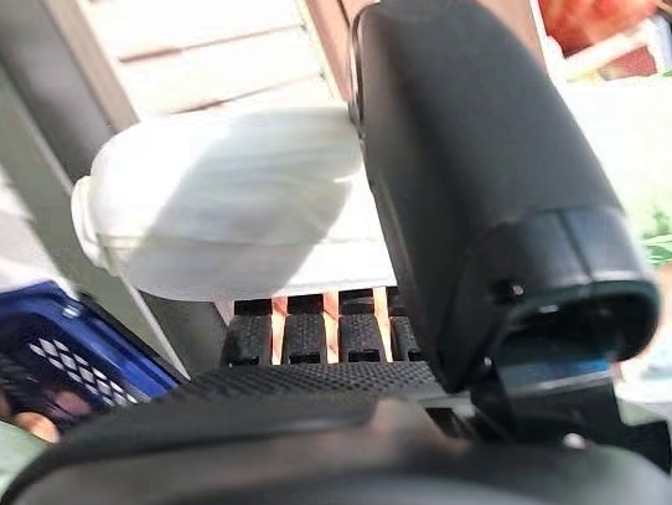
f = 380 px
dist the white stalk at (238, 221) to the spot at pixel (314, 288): 0.033 m
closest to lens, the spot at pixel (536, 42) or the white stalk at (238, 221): The white stalk at (238, 221)
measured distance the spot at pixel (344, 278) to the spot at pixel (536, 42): 0.451 m
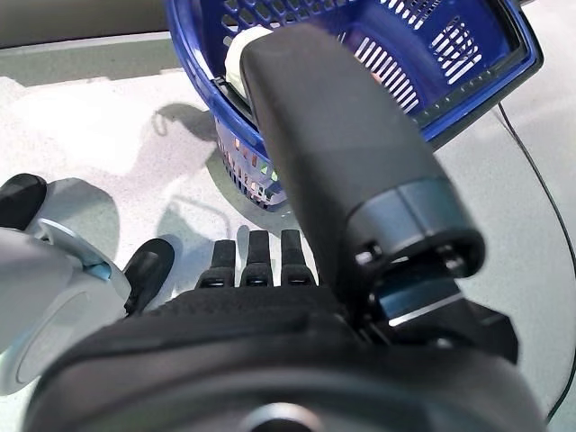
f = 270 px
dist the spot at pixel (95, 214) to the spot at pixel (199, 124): 0.263 m
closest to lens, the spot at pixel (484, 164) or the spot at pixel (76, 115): The spot at pixel (76, 115)
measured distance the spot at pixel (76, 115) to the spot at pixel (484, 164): 0.963 m
